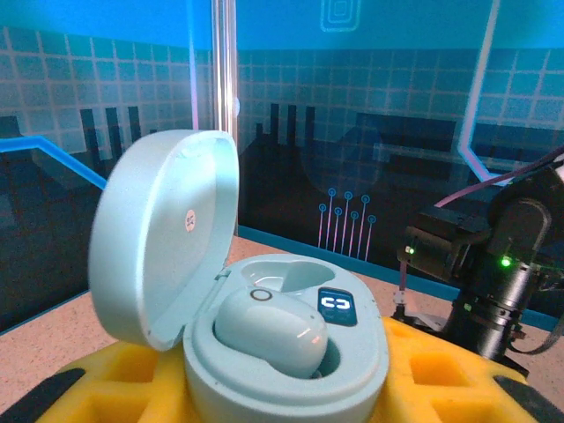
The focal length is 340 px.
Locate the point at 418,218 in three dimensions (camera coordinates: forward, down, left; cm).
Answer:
(36.7, 0.9, -14.6)

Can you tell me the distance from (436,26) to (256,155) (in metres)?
0.43

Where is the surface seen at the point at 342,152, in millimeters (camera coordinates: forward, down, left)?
(686, -118, -121)

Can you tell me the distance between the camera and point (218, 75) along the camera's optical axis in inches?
29.30

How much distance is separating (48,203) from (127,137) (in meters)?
0.17

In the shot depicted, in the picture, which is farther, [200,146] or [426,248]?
[426,248]

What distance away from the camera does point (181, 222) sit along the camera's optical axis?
77 millimetres

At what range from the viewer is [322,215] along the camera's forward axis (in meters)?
0.75

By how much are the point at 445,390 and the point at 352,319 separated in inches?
0.79

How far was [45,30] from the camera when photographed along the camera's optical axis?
0.47 meters

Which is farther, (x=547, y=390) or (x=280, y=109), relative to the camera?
(x=280, y=109)

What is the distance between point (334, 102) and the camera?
0.67m

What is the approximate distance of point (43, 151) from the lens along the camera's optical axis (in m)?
0.50

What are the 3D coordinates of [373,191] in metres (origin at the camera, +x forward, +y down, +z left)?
(0.676, -0.038, -0.180)

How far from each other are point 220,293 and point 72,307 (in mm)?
580

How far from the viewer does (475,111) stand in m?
0.55

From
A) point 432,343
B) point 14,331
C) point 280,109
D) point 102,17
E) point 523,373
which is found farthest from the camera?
point 280,109

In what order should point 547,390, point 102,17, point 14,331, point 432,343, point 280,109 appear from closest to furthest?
point 432,343, point 547,390, point 14,331, point 102,17, point 280,109

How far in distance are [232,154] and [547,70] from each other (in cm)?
59.2

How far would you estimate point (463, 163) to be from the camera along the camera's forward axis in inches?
22.70

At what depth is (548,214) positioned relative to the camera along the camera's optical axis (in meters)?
0.27

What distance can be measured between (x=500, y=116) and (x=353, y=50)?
0.27 meters

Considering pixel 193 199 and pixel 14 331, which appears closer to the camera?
pixel 193 199
